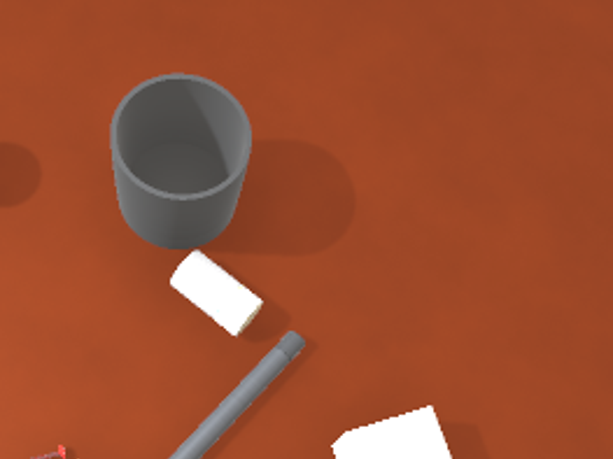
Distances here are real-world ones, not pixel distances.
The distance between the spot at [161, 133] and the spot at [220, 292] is 0.111 m.
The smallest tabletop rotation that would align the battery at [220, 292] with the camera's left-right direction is 37°.
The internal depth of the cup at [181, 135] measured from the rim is 0.073 m.
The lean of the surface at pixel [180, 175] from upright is 90°.
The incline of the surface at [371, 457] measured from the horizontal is 0°.
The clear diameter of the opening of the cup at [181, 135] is 0.071 m.
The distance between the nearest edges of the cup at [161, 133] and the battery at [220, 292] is 0.007 m.
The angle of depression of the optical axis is 65°.
